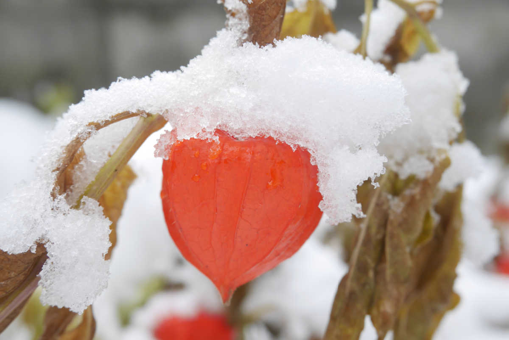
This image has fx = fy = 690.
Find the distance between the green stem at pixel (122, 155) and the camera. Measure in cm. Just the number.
17.9

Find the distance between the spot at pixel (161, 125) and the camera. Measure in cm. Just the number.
18.2

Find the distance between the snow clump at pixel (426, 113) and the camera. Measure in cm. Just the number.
22.0

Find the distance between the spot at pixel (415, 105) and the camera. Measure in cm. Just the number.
22.3

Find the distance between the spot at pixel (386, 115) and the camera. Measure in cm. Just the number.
17.3

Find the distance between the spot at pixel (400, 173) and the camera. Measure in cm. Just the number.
21.5

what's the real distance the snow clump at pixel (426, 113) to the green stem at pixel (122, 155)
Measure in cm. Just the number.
10.0

